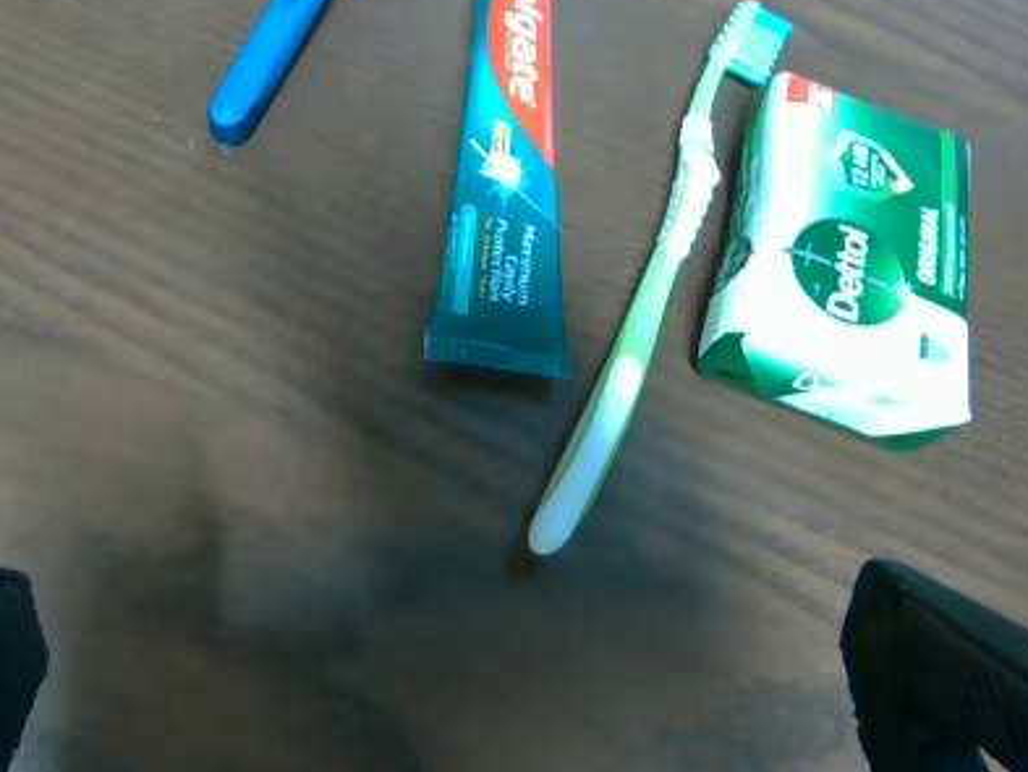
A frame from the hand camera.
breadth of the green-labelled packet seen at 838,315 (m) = 0.054
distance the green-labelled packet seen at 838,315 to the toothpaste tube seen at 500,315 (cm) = 7.4
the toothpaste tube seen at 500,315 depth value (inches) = 7.7
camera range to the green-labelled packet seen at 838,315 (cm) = 18.7
